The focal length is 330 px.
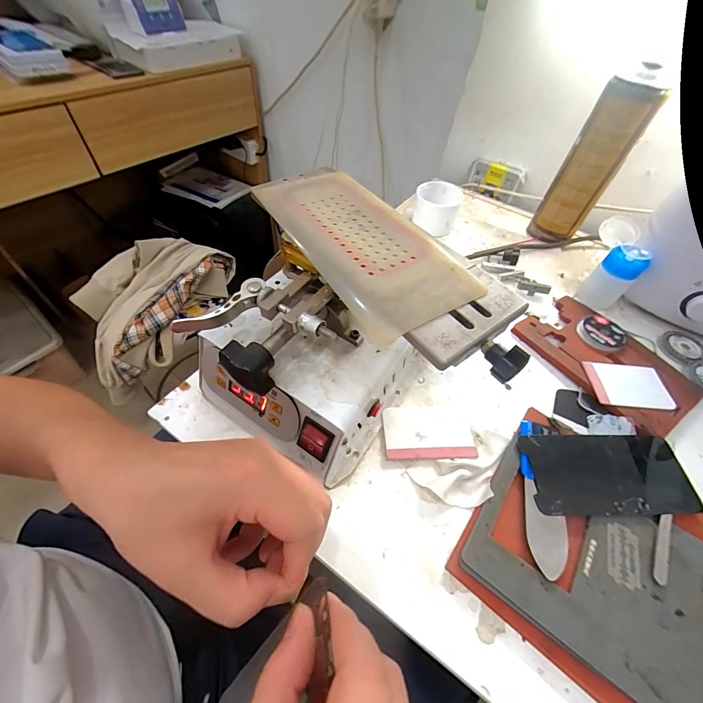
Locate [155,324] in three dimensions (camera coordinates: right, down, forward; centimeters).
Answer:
(-41.9, -5.7, 69.7)

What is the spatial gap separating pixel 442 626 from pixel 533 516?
103 mm

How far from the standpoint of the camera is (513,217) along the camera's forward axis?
0.54 meters

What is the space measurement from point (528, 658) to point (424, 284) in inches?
9.83

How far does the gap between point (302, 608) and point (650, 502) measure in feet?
0.92

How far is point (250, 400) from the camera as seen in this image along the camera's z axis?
0.844ft

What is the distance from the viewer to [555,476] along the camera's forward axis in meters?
0.27

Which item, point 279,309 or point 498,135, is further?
point 498,135

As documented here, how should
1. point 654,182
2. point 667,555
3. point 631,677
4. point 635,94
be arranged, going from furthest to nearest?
point 654,182
point 635,94
point 667,555
point 631,677

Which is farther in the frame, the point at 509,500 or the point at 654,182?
the point at 654,182

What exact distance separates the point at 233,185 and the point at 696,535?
130.5 centimetres

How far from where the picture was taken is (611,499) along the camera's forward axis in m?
0.26

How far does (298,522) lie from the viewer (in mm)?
165

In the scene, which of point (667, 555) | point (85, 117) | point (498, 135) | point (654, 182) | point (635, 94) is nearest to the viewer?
point (667, 555)

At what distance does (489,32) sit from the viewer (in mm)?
446

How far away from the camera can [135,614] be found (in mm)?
299

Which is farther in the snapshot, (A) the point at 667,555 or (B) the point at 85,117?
(B) the point at 85,117

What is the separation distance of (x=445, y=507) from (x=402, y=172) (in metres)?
1.05

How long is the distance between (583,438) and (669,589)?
0.11 meters

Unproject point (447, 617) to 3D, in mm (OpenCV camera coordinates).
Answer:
(65, 181, 222)

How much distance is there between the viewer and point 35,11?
84.5 centimetres

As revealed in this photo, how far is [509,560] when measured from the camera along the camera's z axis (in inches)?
9.20

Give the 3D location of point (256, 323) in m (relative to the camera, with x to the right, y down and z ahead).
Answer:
(-0.075, -0.022, 0.257)
